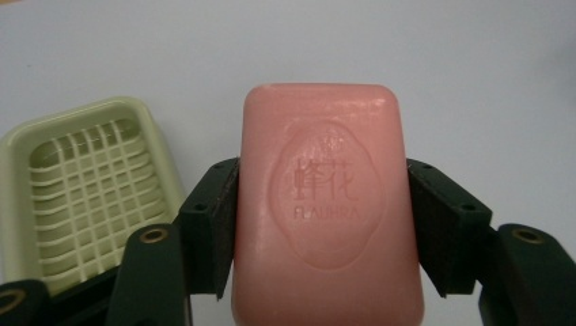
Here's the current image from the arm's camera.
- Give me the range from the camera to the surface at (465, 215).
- 6.4 centimeters.
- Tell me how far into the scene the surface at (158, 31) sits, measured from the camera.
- 26.9 centimeters.
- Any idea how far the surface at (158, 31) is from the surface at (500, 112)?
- 31.2 centimeters.
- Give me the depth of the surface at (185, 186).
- 19.9 centimeters.
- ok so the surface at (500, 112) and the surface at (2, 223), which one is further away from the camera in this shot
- The surface at (500, 112).
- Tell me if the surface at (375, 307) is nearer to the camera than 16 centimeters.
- Yes.
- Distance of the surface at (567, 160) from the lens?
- 23.2 centimeters.
